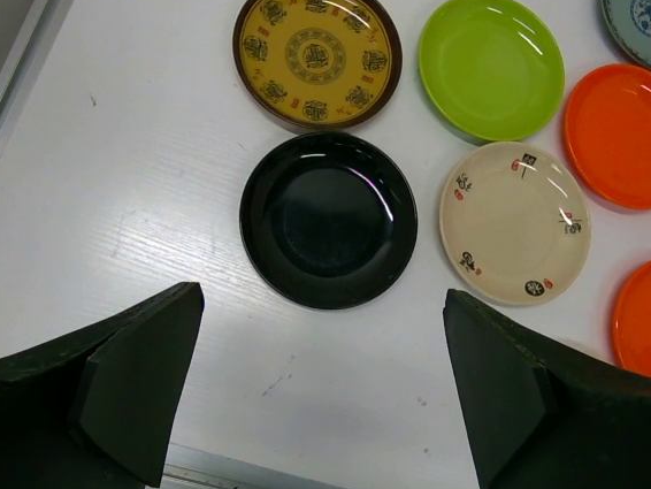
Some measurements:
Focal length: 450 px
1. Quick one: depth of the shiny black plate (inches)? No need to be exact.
The z-distance from the camera to the shiny black plate is 15 inches.
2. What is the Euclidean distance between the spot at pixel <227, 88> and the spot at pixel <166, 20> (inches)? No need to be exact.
Taking depth into account, the spot at pixel <227, 88> and the spot at pixel <166, 20> are 3 inches apart.
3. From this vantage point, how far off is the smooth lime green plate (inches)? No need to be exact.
The smooth lime green plate lies at roughly 17 inches from the camera.
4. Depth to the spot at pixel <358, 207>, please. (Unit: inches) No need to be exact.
As far as I can tell, the spot at pixel <358, 207> is 15 inches from the camera.
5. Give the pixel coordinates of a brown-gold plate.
<316, 50>
